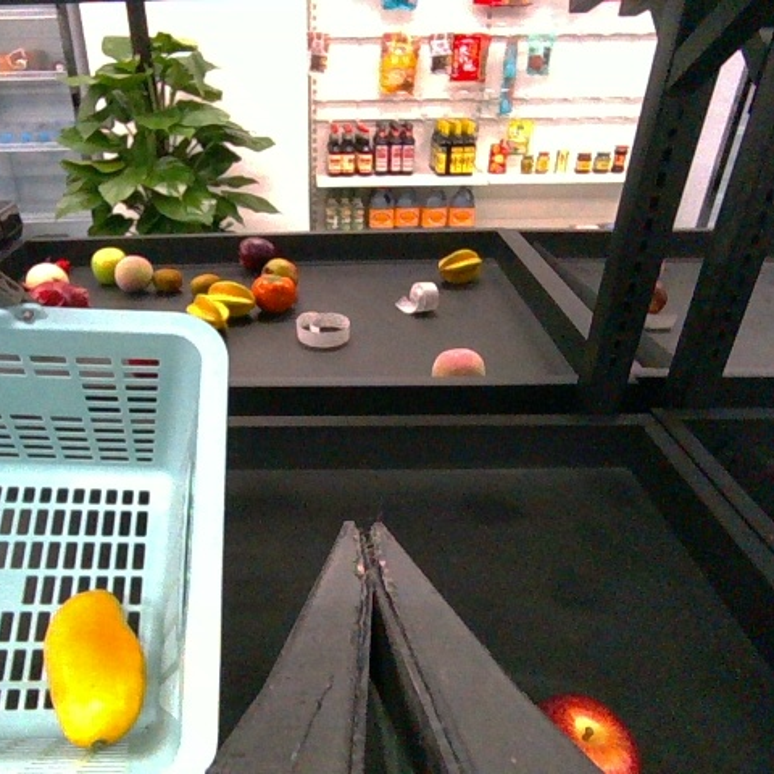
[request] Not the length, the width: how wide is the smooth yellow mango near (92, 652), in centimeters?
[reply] Probably around 6.2 centimeters.
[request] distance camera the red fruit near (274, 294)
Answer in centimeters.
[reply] I'd say 120.6 centimeters.
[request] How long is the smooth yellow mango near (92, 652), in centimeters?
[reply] Estimated 10.4 centimeters.
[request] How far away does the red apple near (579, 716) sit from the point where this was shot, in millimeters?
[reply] It's about 476 millimeters away.
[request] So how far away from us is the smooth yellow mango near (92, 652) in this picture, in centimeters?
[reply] Roughly 41.9 centimeters.
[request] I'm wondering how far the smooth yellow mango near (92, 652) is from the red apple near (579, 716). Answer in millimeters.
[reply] Roughly 357 millimeters.
